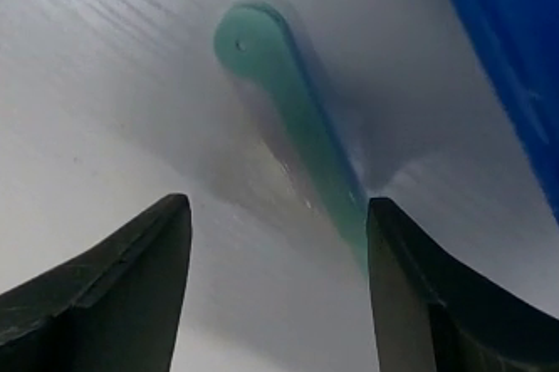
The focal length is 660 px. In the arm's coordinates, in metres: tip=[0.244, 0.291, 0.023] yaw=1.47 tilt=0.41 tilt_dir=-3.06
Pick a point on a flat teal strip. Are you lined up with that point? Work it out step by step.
Flat teal strip: at (286, 106)
Spot straight below the gripper: (280, 188)
Gap right in the picture ≈ 0.002 m
Gap up in the picture ≈ 0.023 m
Picture right, in the arm's axes = (cos(yaw), sin(yaw)) = (cos(1.47), sin(1.47)) = (0.101, 0.995)
Picture up, in the arm's axes = (-sin(yaw), cos(yaw)) = (-0.995, 0.101)
Move = gap right * picture right + gap up * picture up = 0.002 * (0.101, 0.995) + 0.023 * (-0.995, 0.101) = (-0.023, 0.004) m
Target = tip + move = (0.244, 0.291) + (-0.023, 0.004) = (0.221, 0.295) m
Distance to move = sqrt((-0.023)^2 + 0.004^2) = 0.023 m
Lined up (within 0.02 m)? 0.023 >= 0.02, so no
